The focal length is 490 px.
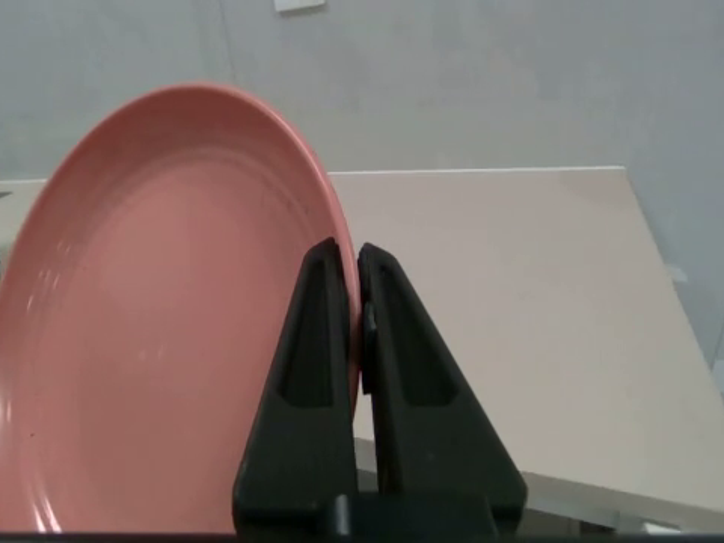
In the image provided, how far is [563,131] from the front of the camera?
0.747 metres

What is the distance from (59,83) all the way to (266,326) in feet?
3.537

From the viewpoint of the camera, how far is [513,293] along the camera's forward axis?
0.473 m

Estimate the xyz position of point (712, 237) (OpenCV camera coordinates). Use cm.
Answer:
(50.5, -4.9, 76.2)

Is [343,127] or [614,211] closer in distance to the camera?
[614,211]

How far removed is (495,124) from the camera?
0.770 m

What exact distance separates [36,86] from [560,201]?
1030 millimetres

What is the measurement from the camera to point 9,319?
0.558ft

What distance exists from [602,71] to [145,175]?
70.2 centimetres

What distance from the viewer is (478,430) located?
77 mm

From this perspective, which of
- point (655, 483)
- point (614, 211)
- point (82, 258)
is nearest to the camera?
point (82, 258)

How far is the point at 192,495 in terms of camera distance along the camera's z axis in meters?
0.142

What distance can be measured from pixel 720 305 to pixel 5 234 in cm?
117.9

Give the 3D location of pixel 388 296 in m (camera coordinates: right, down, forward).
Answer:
(0.005, 0.005, 0.105)

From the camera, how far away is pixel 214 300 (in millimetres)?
152

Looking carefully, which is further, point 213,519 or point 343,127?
point 343,127

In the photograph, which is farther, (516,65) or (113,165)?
(516,65)

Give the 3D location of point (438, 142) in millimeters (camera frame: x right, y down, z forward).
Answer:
(119, -207, 808)

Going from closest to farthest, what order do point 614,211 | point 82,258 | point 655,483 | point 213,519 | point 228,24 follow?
point 213,519
point 82,258
point 655,483
point 614,211
point 228,24

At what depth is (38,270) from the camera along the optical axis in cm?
17.1

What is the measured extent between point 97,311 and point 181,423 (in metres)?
0.056

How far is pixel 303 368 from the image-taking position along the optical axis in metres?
0.086

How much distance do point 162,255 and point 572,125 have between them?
0.714m
